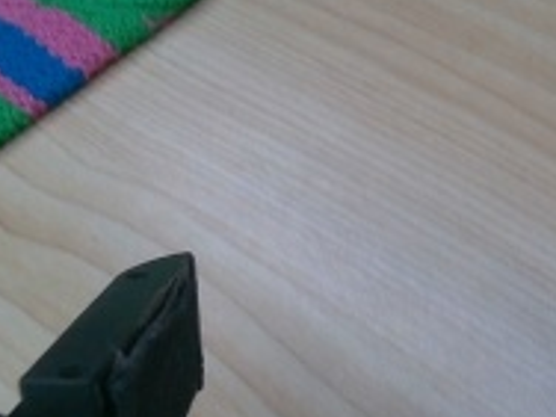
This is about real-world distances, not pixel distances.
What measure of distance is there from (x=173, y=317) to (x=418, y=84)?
5.34 inches

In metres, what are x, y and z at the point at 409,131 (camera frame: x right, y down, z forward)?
(0.039, -0.022, 0.186)

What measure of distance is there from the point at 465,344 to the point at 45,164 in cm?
12.7

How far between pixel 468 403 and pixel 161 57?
0.465 ft

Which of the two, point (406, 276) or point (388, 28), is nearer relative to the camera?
point (406, 276)

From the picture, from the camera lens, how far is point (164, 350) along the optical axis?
0.081 m

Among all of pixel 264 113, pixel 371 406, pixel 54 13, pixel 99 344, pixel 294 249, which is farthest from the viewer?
pixel 54 13

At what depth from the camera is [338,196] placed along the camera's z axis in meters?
0.176

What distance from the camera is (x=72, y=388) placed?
67mm

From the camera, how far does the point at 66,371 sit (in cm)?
6.9

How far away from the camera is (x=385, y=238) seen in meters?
0.167

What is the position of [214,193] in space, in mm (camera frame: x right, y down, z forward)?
(-17, -4, 181)

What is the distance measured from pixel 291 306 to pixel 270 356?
0.045 ft

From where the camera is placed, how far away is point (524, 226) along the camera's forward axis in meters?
0.165

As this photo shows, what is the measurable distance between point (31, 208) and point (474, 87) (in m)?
0.133

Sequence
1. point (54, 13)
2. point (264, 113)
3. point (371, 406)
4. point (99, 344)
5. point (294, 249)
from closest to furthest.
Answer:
1. point (99, 344)
2. point (371, 406)
3. point (294, 249)
4. point (264, 113)
5. point (54, 13)

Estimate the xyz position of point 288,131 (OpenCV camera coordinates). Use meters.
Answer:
(0.004, -0.022, 0.191)

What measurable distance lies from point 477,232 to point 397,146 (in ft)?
0.116

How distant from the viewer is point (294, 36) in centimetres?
21.3

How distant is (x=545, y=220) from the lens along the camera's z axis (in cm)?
16.5

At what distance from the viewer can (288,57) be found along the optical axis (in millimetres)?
208

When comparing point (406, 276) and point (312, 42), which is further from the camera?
point (312, 42)

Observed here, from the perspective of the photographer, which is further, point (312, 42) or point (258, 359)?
point (312, 42)
